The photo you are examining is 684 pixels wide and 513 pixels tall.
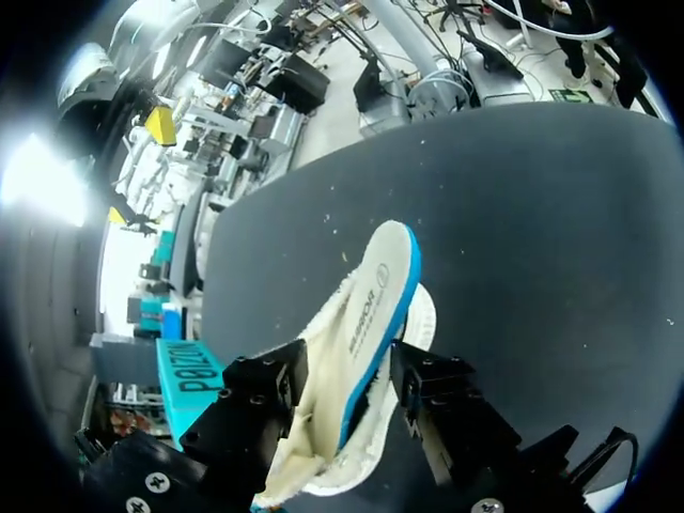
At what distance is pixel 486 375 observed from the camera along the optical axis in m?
0.130

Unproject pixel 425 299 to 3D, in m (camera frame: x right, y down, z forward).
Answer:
(0.061, 0.029, 0.172)

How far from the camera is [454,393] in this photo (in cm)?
6.7

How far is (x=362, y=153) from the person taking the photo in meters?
0.251

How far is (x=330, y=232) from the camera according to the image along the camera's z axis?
0.855 feet

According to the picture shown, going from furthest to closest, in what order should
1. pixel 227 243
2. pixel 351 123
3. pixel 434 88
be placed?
pixel 351 123 → pixel 434 88 → pixel 227 243

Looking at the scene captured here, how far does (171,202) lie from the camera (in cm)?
339.1

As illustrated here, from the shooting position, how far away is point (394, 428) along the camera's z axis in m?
0.166

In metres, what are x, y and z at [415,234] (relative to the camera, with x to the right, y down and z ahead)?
(0.058, -0.025, 0.191)

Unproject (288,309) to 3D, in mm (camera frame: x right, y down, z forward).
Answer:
(-81, 61, 290)

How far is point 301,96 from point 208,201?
1347 mm

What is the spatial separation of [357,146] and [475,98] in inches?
32.10

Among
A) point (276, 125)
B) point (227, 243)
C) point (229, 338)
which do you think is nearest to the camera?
point (229, 338)

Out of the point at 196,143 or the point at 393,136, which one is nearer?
the point at 393,136

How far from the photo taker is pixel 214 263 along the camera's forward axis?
0.560 m

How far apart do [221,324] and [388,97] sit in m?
1.065

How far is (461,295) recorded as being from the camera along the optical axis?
6.17 inches

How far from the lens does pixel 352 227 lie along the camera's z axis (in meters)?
0.240

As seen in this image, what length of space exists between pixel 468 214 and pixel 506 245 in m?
0.040

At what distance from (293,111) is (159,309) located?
80.45 inches

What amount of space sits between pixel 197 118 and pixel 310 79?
1.096 meters

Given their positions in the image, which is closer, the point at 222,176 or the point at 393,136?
the point at 393,136
